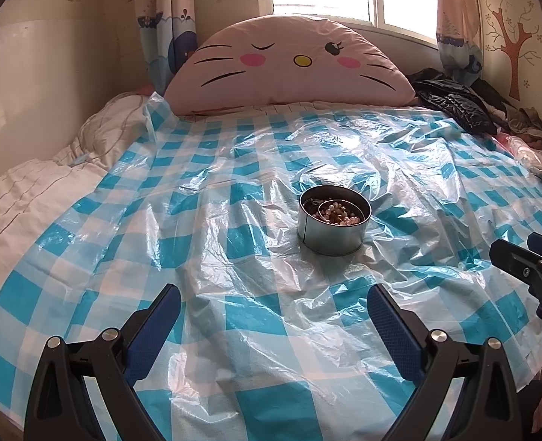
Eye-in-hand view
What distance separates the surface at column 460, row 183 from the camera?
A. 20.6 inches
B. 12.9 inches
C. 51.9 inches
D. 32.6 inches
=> B. 12.9 inches
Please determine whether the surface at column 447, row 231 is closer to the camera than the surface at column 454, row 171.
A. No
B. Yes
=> B. Yes
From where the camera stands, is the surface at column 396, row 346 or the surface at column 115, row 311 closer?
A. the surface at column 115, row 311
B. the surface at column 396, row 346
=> B. the surface at column 396, row 346
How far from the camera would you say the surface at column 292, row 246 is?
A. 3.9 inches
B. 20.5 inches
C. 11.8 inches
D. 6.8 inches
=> C. 11.8 inches
